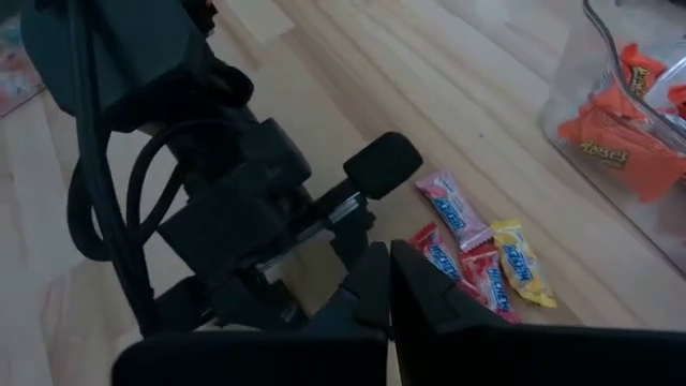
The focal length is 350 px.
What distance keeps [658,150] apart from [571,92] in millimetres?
85

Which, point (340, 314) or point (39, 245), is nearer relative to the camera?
point (340, 314)

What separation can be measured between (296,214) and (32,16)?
0.137 m

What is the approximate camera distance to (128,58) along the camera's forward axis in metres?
0.132

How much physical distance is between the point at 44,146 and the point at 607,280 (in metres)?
0.503

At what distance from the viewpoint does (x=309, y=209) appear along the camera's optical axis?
0.669 ft

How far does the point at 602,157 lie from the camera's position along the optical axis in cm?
22.5

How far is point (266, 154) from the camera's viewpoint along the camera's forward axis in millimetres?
144

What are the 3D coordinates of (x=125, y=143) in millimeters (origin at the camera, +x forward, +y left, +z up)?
(335, 212, 50)

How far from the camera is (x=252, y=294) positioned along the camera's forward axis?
0.188 meters

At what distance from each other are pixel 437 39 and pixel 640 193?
0.201m

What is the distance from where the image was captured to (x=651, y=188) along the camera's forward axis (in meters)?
0.214

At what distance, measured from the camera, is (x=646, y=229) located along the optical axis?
220 millimetres

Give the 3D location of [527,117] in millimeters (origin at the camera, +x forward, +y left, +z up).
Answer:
(271, -143, 61)

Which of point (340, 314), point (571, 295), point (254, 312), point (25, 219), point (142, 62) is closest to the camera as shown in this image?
point (340, 314)

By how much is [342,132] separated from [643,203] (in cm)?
21.5

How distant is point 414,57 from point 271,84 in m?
0.135

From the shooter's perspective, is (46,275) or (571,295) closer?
(571,295)

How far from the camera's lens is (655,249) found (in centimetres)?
21.8

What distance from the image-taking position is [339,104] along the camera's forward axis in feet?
1.010

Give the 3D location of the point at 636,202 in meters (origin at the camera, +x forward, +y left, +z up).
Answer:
(0.223, -0.188, -0.005)

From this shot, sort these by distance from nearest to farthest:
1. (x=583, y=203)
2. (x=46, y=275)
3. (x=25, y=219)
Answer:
(x=583, y=203) < (x=46, y=275) < (x=25, y=219)

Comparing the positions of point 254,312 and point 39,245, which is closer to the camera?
point 254,312
